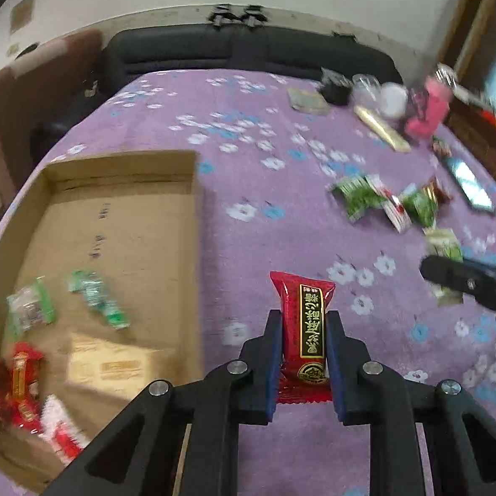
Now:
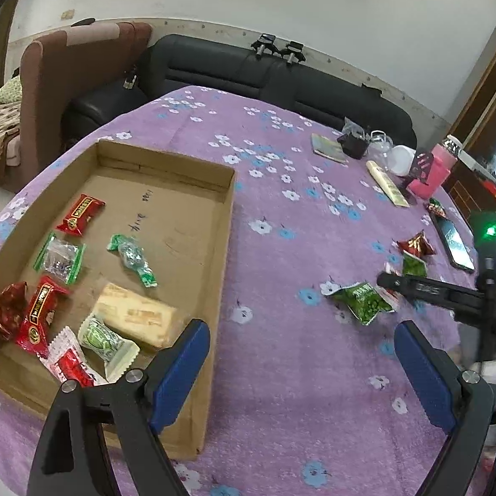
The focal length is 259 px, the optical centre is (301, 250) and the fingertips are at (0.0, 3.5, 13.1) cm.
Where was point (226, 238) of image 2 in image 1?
[197, 240]
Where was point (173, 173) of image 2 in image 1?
[129, 175]
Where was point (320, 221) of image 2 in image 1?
[313, 187]
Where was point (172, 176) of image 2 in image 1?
[129, 179]
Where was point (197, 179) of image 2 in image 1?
[157, 174]
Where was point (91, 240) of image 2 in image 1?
[56, 284]
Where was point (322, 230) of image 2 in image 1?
[317, 198]
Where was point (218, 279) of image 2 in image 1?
[194, 296]
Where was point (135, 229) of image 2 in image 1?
[96, 257]
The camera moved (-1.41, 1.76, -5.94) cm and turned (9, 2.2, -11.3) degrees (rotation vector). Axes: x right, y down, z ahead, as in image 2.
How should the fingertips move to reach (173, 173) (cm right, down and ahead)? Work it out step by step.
Match in image 1: (129, 175)
Lens distortion: too large to triangulate
Estimated depth ≈ 28.6 cm
Right of the camera ≈ -16.1 cm
Down from the camera ≈ -9.7 cm
Offset = (right, down, depth) - fingertips = (-16.1, -9.7, 28.6) - (0.0, 3.5, 13.1) = (-16.1, -13.2, 15.5) cm
Would closing now pinch that exact spot? no
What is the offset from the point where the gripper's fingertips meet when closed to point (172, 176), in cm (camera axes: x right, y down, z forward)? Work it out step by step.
Match in image 1: (129, 179)
Lens distortion: too large to triangulate
Estimated depth ≈ 28.7 cm
Right of the camera ≈ -16.3 cm
Down from the camera ≈ -9.3 cm
Offset = (right, down, depth) - fingertips = (-16.3, -9.3, 28.7) - (0.0, 3.5, 13.1) = (-16.3, -12.8, 15.6) cm
Would closing now pinch that exact spot? no
